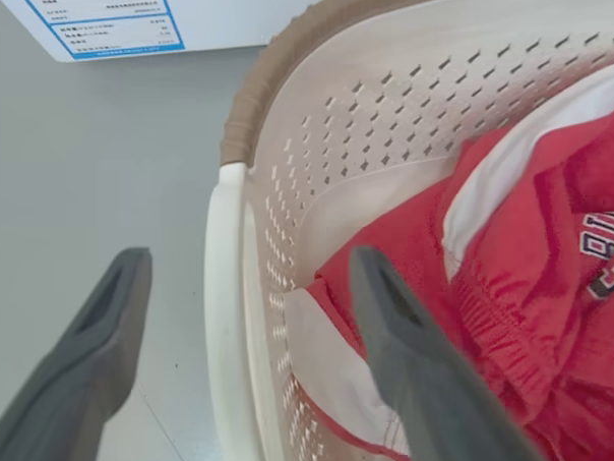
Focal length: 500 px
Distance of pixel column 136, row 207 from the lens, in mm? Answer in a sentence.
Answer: In camera coordinates, pixel column 136, row 207 has a depth of 305 millimeters.
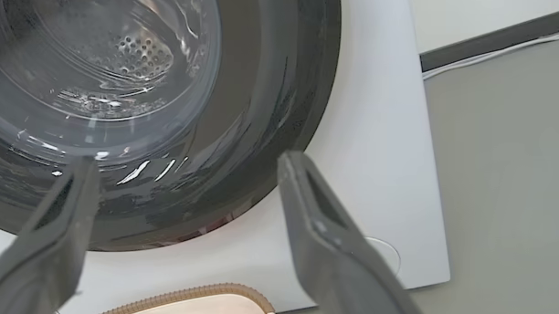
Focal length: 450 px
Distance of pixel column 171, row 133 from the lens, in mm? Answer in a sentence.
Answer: In camera coordinates, pixel column 171, row 133 has a depth of 459 millimeters.
